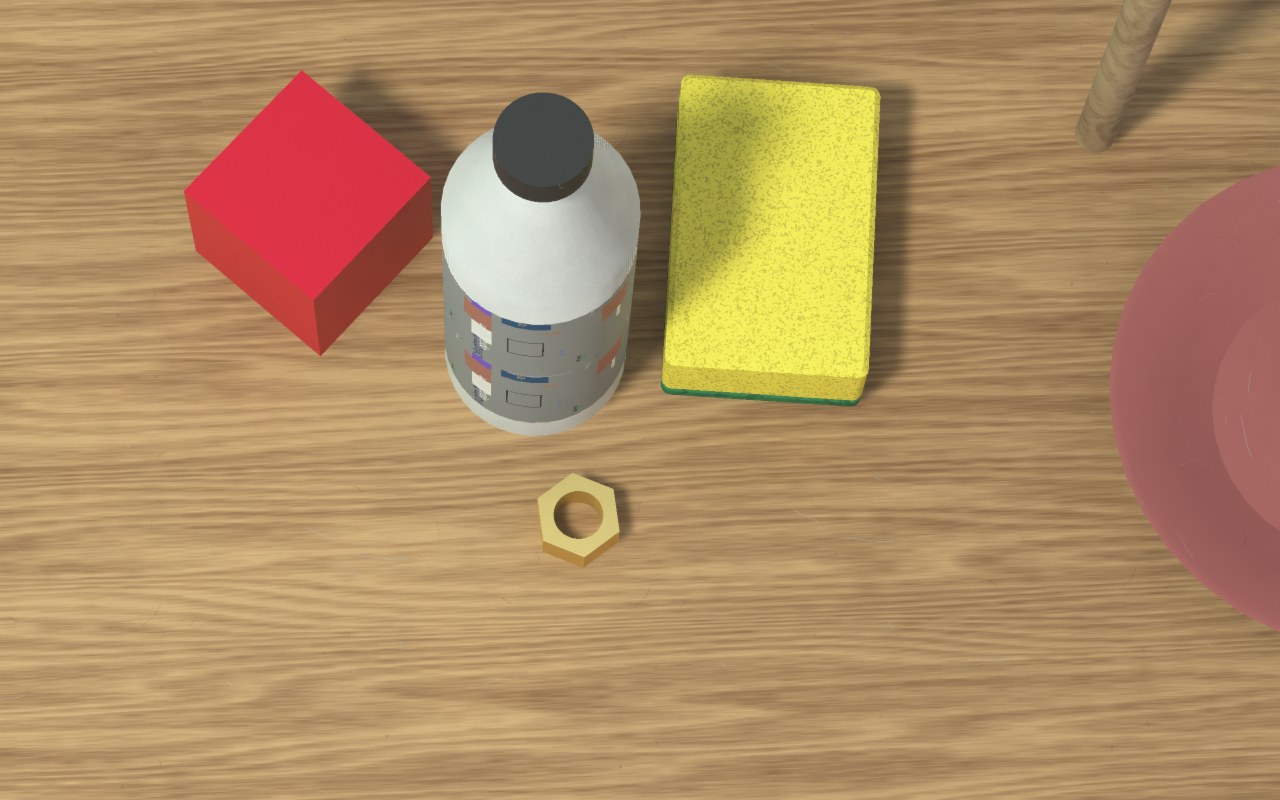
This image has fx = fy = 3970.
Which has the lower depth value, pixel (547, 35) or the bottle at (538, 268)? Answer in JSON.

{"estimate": "bottle at (538, 268)"}

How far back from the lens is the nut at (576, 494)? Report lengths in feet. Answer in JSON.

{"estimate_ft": 4.4}

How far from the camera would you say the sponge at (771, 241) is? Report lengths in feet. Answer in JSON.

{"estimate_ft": 4.4}

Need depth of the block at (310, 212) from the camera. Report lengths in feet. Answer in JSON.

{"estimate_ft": 4.3}

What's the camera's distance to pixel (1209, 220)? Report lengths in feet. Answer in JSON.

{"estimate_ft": 4.4}

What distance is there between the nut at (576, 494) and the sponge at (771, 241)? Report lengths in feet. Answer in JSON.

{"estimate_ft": 0.4}

